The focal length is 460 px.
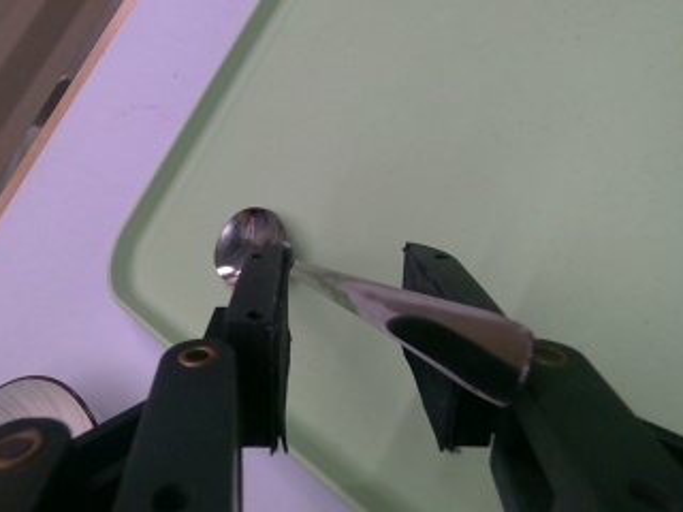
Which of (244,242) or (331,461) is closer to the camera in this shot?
(331,461)

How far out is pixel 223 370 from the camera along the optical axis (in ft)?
0.223

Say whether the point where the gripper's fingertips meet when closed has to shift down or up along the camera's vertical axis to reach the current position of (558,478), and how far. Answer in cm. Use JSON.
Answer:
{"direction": "down", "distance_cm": 1.8}

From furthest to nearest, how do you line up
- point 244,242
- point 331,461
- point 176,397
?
point 244,242
point 331,461
point 176,397

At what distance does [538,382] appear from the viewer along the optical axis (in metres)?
0.067

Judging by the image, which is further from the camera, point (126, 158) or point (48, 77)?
point (48, 77)

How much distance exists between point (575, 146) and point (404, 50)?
90 millimetres

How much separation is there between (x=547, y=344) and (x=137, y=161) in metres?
0.276

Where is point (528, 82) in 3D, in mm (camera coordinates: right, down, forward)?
(66, -63, 173)

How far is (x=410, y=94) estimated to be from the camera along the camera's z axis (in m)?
0.196

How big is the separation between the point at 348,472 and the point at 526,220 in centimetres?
9.8

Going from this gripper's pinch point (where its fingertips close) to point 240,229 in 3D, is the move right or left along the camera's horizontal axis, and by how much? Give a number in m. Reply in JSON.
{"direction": "left", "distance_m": 0.042}

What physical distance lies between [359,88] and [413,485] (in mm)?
162

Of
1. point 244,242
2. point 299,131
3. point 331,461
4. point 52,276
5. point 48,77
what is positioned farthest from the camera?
point 48,77

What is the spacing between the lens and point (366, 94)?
8.21 inches

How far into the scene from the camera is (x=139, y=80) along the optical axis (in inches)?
12.92

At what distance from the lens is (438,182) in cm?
17.4

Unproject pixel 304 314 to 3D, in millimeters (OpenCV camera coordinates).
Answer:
(-15, 23, 180)

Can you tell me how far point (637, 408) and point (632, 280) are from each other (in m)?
0.034

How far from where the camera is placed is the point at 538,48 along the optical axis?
0.576 feet

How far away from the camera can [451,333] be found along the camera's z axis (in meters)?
0.067

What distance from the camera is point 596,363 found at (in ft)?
0.427

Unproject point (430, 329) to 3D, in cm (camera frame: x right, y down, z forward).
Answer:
(1.3, 1.1, 6.8)

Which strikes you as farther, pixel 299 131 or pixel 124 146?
pixel 124 146

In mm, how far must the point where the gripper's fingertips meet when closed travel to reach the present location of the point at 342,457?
68

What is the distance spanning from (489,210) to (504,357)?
4.13 inches

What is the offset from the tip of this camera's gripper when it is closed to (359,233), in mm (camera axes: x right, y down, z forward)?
(8, -16, 68)
